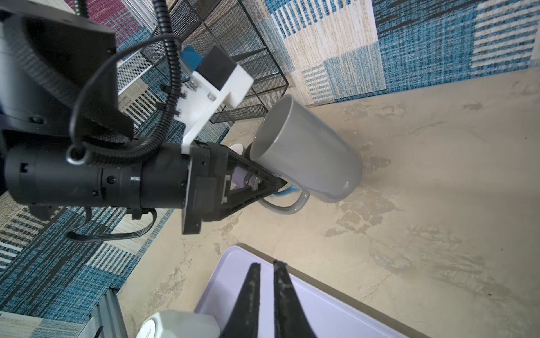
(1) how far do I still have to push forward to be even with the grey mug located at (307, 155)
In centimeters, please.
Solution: ~11.2 cm
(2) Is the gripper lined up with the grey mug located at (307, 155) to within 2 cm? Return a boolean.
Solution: False
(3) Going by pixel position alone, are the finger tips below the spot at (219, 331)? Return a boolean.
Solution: False
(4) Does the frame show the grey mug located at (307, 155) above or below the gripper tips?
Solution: Above
